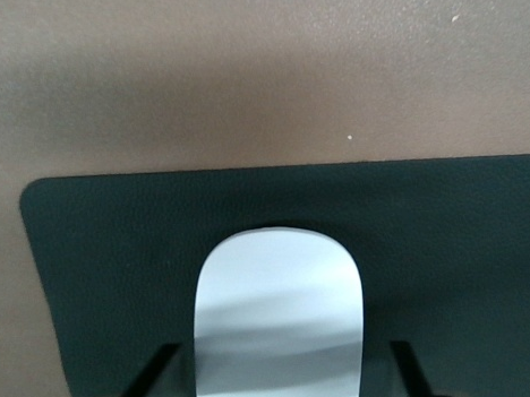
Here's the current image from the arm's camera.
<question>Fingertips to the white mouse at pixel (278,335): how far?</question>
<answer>2.0cm.</answer>
